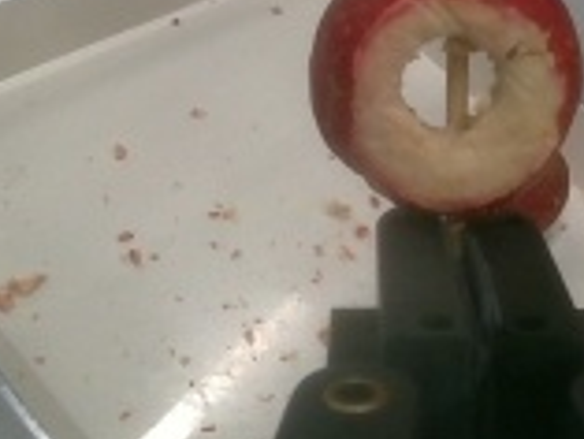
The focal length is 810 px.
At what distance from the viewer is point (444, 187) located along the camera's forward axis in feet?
0.298

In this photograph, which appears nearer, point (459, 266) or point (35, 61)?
point (459, 266)

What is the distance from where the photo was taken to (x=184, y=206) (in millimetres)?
182

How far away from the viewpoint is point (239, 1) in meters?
0.225

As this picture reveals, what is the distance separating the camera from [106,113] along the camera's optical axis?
7.62 inches

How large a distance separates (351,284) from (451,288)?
3.64 inches

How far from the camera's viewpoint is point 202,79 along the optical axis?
0.674 ft

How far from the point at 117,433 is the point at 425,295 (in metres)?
0.086

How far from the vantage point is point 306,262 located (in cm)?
17.9

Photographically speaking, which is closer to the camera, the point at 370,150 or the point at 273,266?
the point at 370,150

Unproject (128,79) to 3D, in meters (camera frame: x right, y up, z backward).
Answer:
(-0.039, 0.034, -0.201)

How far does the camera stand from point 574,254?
7.72 inches

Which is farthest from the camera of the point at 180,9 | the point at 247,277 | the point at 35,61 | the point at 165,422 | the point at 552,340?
the point at 180,9

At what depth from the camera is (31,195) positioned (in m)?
0.177

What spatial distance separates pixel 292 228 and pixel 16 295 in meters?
0.059

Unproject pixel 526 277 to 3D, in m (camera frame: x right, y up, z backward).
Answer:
(0.026, -0.006, -0.087)

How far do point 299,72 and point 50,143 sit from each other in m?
0.066

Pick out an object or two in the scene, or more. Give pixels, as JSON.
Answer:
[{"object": "skewer", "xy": [455, 87]}]
